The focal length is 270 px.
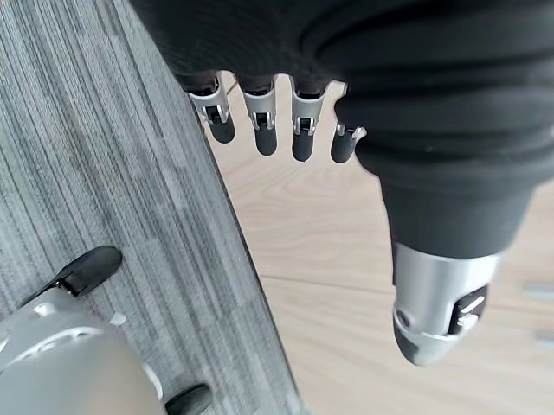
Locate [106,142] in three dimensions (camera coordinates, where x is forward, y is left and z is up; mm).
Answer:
(592, 387, 174)

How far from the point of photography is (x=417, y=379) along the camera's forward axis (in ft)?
1.549

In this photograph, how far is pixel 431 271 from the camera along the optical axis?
7.2 cm

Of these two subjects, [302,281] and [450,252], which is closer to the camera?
[450,252]

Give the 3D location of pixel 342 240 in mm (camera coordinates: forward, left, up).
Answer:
(485, -104, -33)

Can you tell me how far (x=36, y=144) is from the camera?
52.2 cm

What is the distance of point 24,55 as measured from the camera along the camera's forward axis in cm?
51.9

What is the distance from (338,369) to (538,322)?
45.6 centimetres

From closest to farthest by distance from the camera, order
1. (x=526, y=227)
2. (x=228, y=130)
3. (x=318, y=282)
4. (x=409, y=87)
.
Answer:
(x=409, y=87)
(x=228, y=130)
(x=526, y=227)
(x=318, y=282)

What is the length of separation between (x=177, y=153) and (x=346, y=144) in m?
0.621

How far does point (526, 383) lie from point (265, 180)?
20.37 inches

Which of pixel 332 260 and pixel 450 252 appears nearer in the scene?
pixel 450 252

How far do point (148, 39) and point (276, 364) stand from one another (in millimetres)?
931

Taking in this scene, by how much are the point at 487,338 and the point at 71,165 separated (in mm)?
769

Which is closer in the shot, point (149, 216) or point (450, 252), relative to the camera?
point (450, 252)

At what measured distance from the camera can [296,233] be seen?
1.903 feet

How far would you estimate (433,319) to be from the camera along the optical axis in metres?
0.079

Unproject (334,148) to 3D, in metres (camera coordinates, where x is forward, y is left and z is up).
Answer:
(0.164, -0.030, 0.045)

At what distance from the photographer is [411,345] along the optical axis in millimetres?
89

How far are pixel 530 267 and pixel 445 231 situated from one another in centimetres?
31.7

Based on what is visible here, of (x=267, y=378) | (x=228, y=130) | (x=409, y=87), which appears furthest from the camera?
(x=267, y=378)

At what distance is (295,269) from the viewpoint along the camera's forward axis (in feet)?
2.091

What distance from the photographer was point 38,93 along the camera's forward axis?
52.8 centimetres
